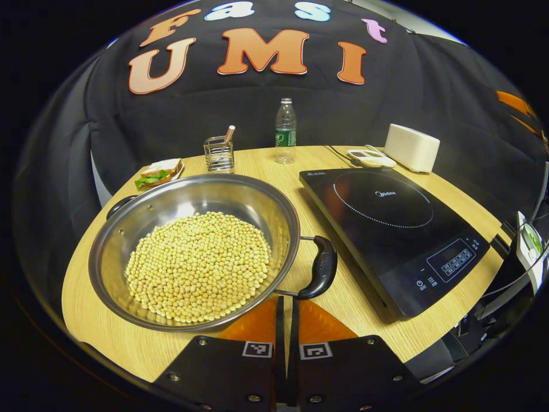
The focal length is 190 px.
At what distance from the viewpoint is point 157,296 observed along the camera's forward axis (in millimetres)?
162

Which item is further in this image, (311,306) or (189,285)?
(189,285)

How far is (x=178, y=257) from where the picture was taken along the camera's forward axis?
0.225 metres

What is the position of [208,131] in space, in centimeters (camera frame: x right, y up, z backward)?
(-28.8, 36.2, -69.5)

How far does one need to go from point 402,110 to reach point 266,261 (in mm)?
1120

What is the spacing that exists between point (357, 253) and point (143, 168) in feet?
2.612

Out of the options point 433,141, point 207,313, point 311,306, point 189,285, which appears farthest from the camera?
point 433,141

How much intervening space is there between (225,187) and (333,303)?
0.266 meters

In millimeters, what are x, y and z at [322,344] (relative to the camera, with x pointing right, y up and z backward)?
(23, -78, -63)

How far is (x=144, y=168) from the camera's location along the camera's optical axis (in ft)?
1.947

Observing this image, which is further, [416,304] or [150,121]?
[150,121]

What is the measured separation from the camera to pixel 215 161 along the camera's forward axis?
1.526ft

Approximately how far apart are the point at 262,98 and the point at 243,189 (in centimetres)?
58.4

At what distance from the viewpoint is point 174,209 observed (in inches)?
11.80

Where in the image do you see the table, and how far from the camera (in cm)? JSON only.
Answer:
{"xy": [354, 297], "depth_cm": 18.5}

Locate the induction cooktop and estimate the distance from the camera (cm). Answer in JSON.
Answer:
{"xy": [394, 223], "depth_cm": 22.8}

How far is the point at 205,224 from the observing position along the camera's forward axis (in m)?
0.286

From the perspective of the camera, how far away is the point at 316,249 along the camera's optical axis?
10.18 inches

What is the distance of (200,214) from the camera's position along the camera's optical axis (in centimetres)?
30.8
